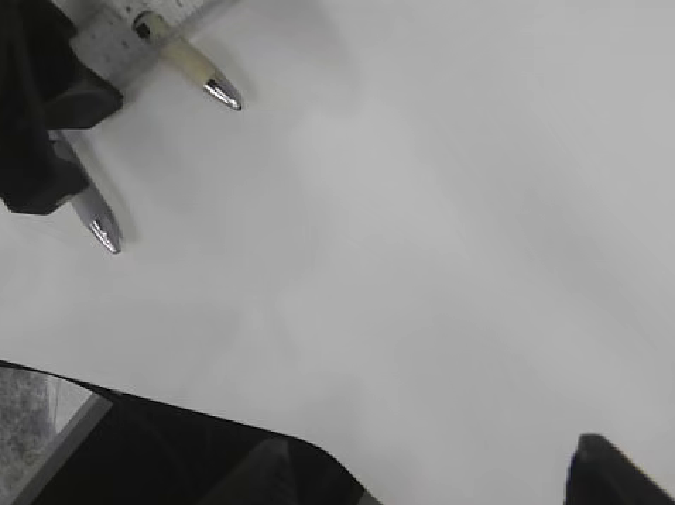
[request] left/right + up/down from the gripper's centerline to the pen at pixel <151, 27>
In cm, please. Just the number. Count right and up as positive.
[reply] (-11.2, +6.1)
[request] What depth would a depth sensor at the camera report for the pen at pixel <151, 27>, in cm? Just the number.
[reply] 29.8
